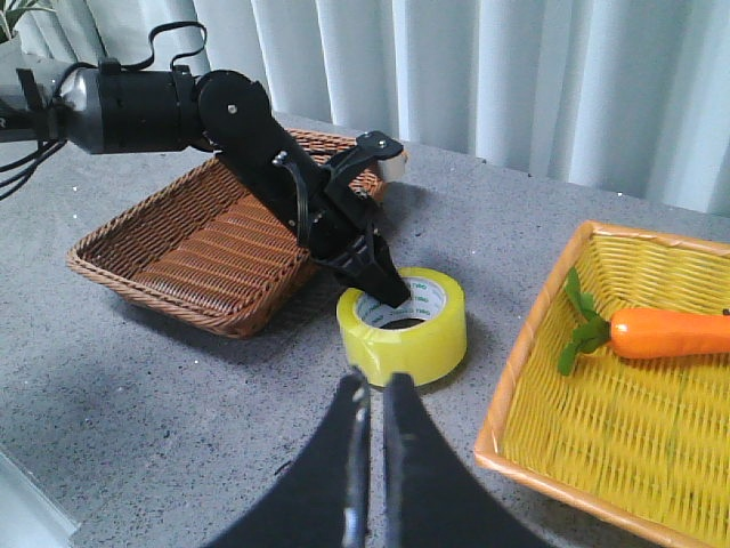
### So how far away from us is pixel <169, 395> in this picture? Reply in plain English.
I'd estimate 496 millimetres.

### Let me know the depth of pixel <613, 529>. Reply in plain English.
I'd say 363 millimetres.

### Estimate depth: pixel <402, 218>. Reply in plain English.
About 679 millimetres from the camera.

### Tell me the distance from the viewpoint to pixel <489, 436>. Reply in plain English.
It's 355 millimetres away.

### How far off is pixel <201, 386> from whoever took this picture? Reply in plain English.
It's about 500 millimetres away.

### Please tell me whether pixel <309, 55> or pixel <633, 491> is farther from the camera. Reply in plain English.
Pixel <309, 55> is farther.

### I'm wondering how far pixel <169, 395> is from pixel <309, 55>. Reply in plain English.
Roughly 618 millimetres in a straight line.

